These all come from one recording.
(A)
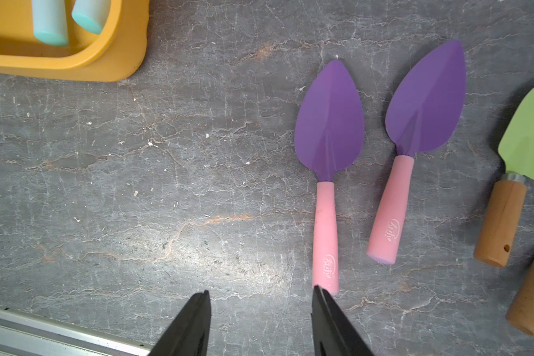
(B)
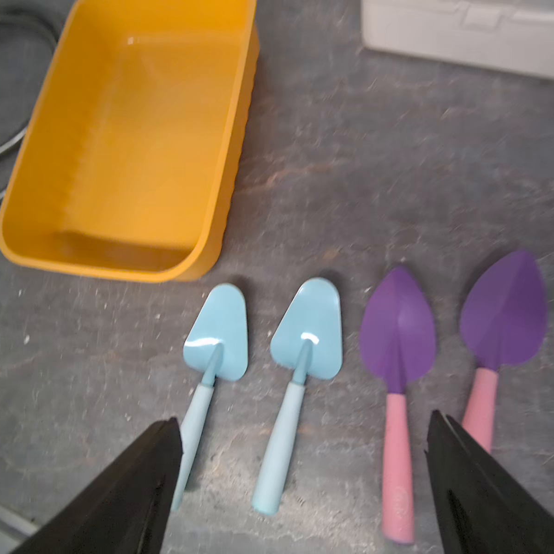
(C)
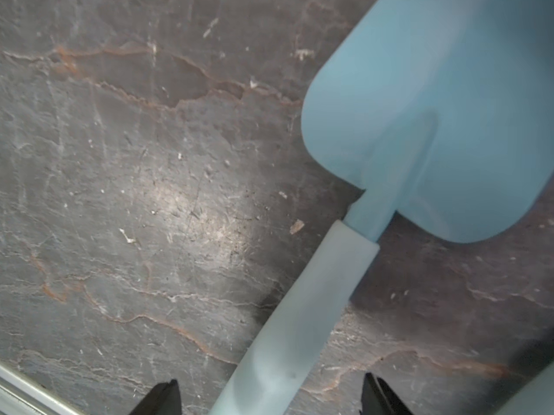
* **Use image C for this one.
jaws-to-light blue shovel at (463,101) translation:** 6.1 cm to the right, 8.4 cm up, 3.7 cm forward
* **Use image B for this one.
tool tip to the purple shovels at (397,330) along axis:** 18.8 cm
